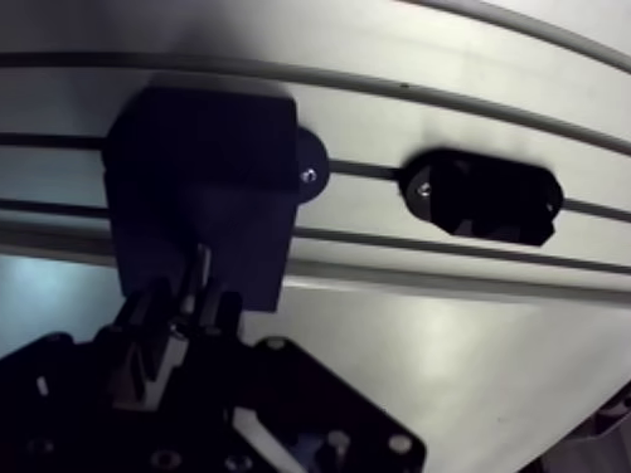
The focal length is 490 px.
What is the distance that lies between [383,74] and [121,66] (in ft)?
0.411

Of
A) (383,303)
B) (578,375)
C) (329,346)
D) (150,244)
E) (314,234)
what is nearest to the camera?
(150,244)

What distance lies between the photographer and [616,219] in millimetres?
292

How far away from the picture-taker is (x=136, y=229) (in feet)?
0.613

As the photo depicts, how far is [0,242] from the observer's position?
26.9cm

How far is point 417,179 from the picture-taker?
251mm

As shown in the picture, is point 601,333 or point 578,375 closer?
point 601,333

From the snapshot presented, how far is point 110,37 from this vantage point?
195mm

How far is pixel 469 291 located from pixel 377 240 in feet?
0.258

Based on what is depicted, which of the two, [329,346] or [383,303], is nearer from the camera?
[383,303]

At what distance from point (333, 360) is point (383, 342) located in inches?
1.68

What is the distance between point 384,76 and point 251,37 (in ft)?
0.212

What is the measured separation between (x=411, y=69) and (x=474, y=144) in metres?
0.058

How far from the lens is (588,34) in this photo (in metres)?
0.201

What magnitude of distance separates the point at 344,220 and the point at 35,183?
18.4 centimetres

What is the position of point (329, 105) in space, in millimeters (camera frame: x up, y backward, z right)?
(64, -230, 7)

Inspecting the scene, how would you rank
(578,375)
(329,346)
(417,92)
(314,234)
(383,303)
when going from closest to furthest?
(417,92)
(314,234)
(383,303)
(329,346)
(578,375)

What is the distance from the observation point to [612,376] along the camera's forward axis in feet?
1.392

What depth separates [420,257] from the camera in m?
0.306

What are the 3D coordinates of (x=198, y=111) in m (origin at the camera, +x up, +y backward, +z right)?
(0.056, -0.205, -0.051)

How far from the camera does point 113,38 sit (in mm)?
195

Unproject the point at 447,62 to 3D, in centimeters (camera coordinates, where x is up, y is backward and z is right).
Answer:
(8.3, -21.5, 6.4)

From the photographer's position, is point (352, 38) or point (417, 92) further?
point (417, 92)
